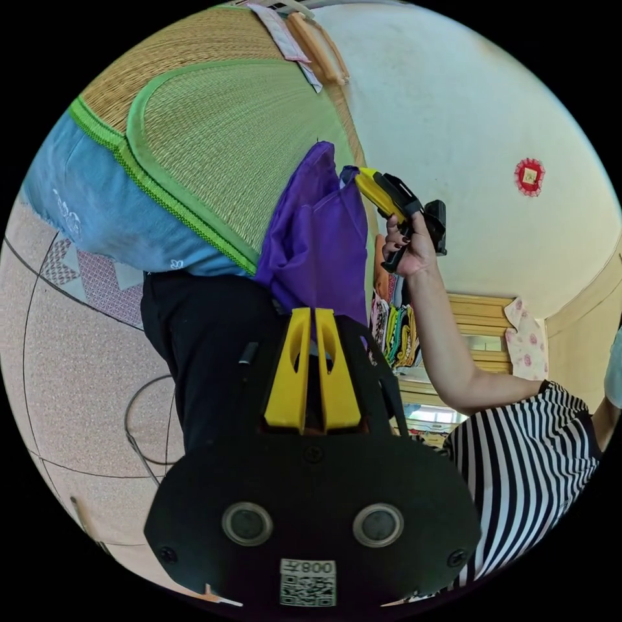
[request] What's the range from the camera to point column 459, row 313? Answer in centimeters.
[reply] About 224.0 centimeters from the camera.
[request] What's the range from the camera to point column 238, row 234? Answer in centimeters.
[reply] About 25.5 centimeters from the camera.
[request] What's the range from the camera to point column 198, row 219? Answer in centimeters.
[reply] About 19.5 centimeters from the camera.
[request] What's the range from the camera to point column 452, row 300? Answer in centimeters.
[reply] About 233.9 centimeters from the camera.
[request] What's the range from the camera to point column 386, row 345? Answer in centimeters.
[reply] About 151.4 centimeters from the camera.
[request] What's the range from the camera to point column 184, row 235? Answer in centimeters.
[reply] About 20.4 centimeters from the camera.
